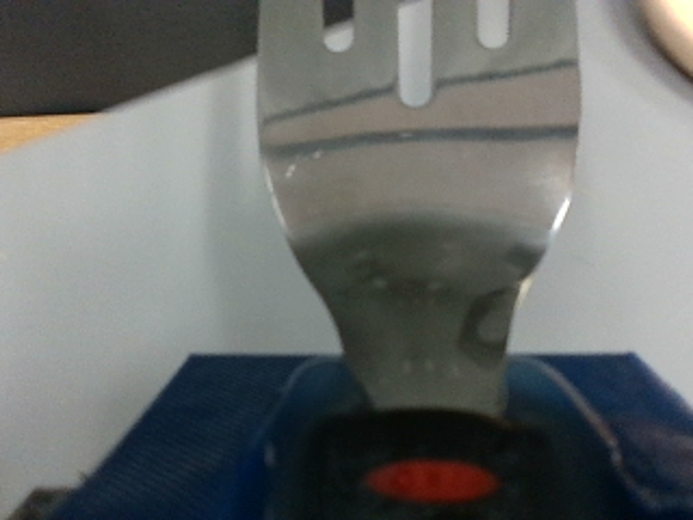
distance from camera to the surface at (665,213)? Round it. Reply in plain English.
Measured from the camera, the surface at (665,213) is 16 cm away.
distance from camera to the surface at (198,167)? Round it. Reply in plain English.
Measured from the camera, the surface at (198,167) is 17 cm away.
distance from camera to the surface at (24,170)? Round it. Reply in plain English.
Measured from the camera, the surface at (24,170) is 17 cm away.
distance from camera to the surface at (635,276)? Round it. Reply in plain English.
Measured from the camera, the surface at (635,276) is 15 cm away.
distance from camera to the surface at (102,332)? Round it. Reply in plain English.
Measured from the camera, the surface at (102,332) is 16 cm away.
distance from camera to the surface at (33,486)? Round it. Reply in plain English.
Measured from the camera, the surface at (33,486) is 14 cm away.
